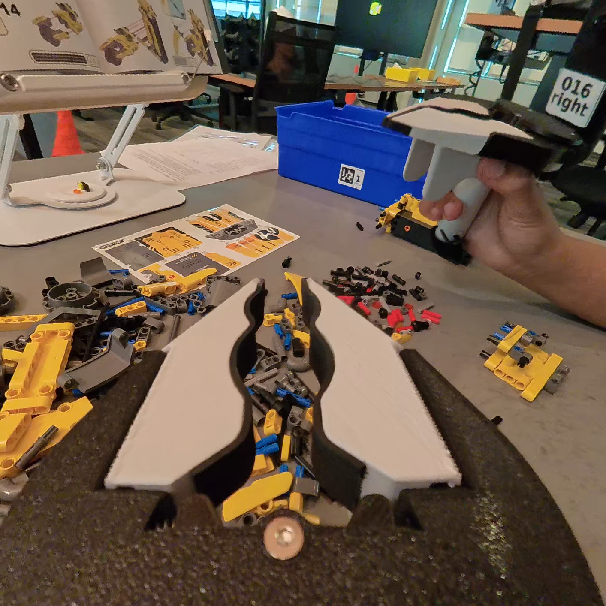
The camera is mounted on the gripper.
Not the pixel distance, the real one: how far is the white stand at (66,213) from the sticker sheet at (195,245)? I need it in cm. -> 15.7
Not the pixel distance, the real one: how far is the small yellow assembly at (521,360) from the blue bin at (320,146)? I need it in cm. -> 42.6
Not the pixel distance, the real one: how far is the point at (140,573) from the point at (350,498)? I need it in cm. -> 4.2
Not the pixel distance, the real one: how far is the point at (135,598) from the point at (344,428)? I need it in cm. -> 4.5
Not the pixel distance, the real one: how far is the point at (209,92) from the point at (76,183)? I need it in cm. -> 529.7
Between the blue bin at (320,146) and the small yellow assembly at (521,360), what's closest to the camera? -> small yellow assembly
